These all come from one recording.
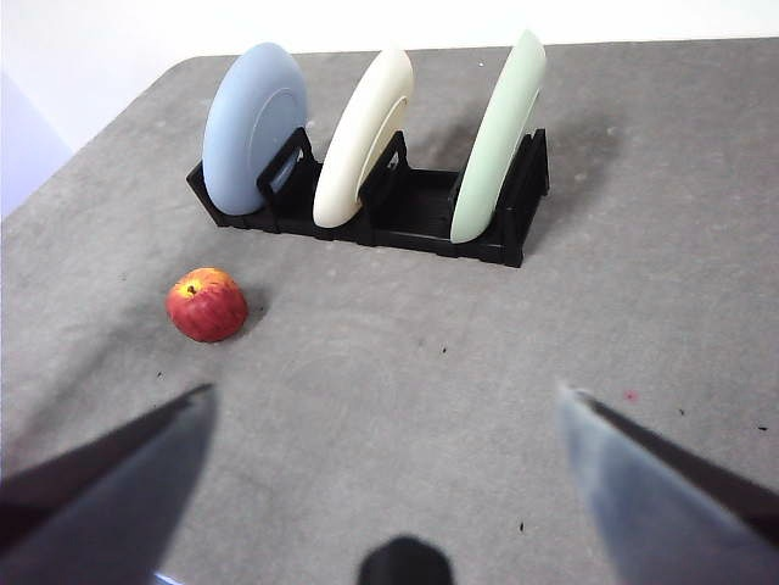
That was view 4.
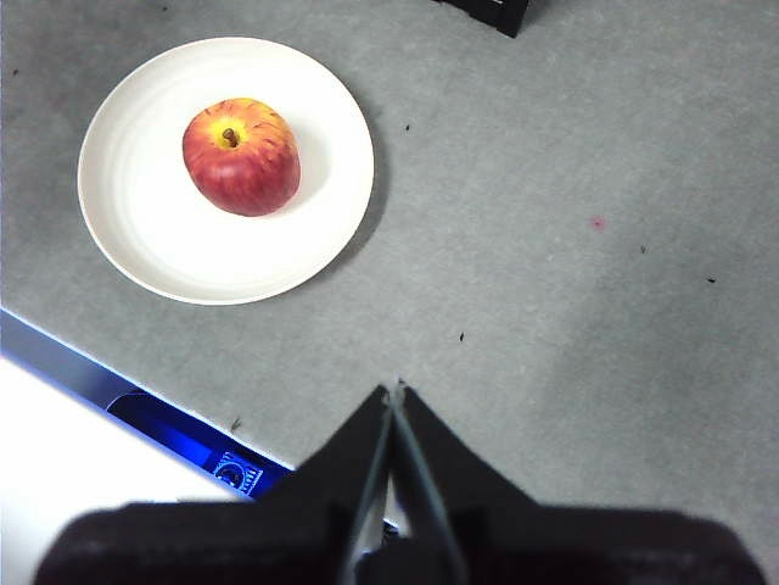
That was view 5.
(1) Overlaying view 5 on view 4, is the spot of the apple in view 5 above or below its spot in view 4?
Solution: above
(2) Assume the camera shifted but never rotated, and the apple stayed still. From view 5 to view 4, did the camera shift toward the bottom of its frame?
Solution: no
